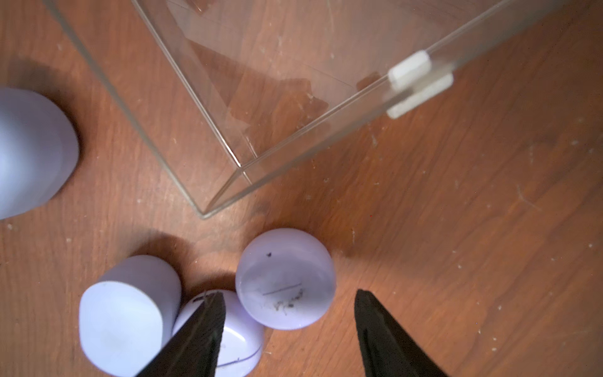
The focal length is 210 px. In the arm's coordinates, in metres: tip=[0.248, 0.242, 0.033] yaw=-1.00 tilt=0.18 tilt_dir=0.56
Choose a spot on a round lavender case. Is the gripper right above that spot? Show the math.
Round lavender case: at (286, 277)
Going straight down, the gripper lands at: (293, 305)
Error right in the image: about -0.003 m
Error up in the image: about 0.012 m
Image right, in the arm's axes = (cos(yaw), sin(yaw)) = (cos(-1.00), sin(-1.00)) = (0.540, -0.841)
Image up, in the arm's axes = (-sin(yaw), cos(yaw)) = (0.841, 0.540)
Move = error right * image right + error up * image up = -0.003 * (0.540, -0.841) + 0.012 * (0.841, 0.540) = (0.008, 0.009) m
New position = tip + move = (0.248, 0.242) + (0.008, 0.009) = (0.256, 0.251) m
Distance to move = sqrt(0.008^2 + 0.009^2) = 0.012 m
Lined up (within 0.02 m)? 0.012 < 0.02, so yes
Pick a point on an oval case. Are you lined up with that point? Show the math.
Oval case: at (127, 313)
Going straight down, the gripper lands at: (293, 305)
Error right in the image: about -0.077 m
Error up in the image: about -0.007 m
Image right, in the arm's axes = (cos(yaw), sin(yaw)) = (cos(-1.00), sin(-1.00)) = (0.540, -0.841)
Image up, in the arm's axes = (-sin(yaw), cos(yaw)) = (0.841, 0.540)
Move = error right * image right + error up * image up = -0.077 * (0.540, -0.841) + (-0.007) * (0.841, 0.540) = (-0.047, 0.061) m
New position = tip + move = (0.248, 0.242) + (-0.047, 0.061) = (0.201, 0.303) m
Distance to move = sqrt((-0.047)^2 + 0.061^2) = 0.077 m
Lined up (within 0.02 m)? 0.077 >= 0.02, so no
